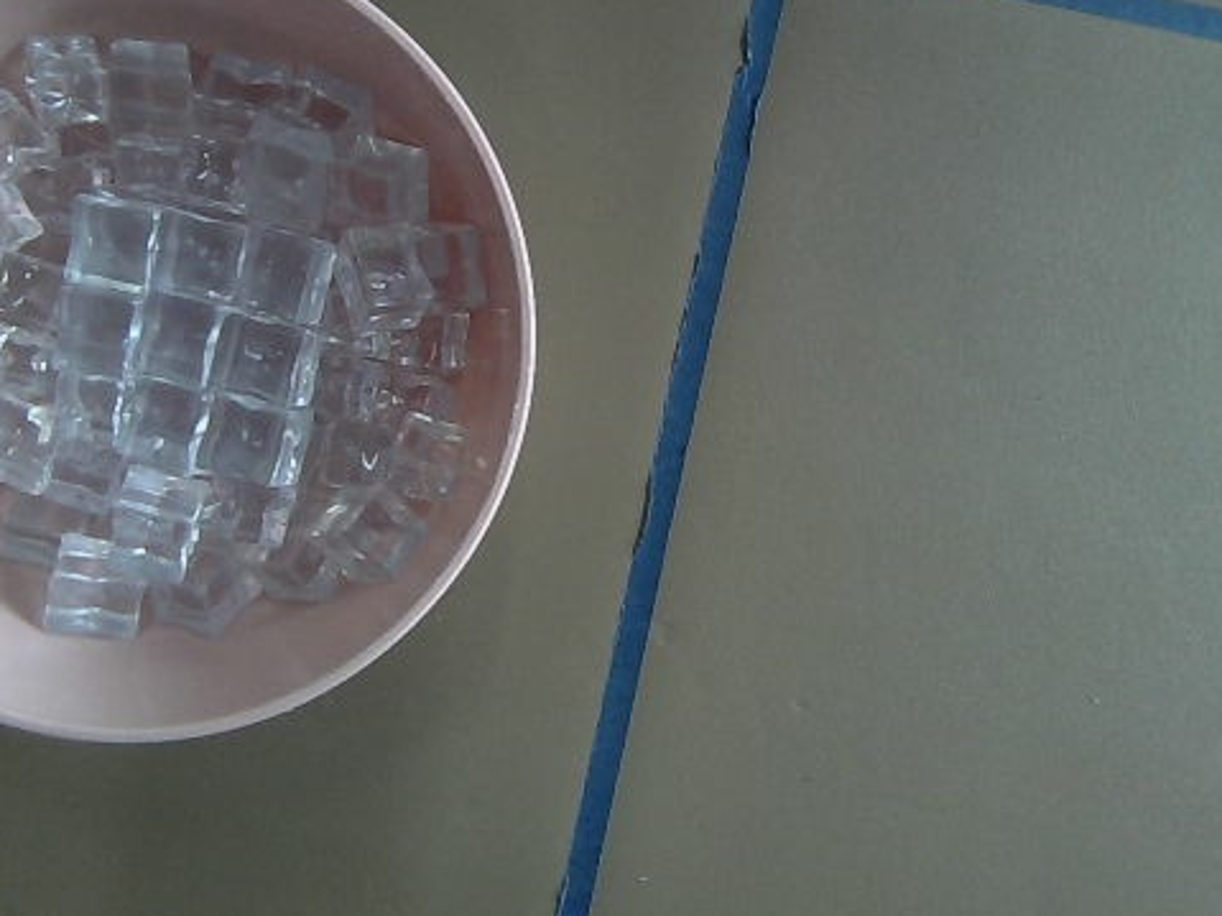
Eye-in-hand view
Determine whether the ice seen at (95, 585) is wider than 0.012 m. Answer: Yep
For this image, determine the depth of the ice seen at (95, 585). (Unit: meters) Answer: 0.334
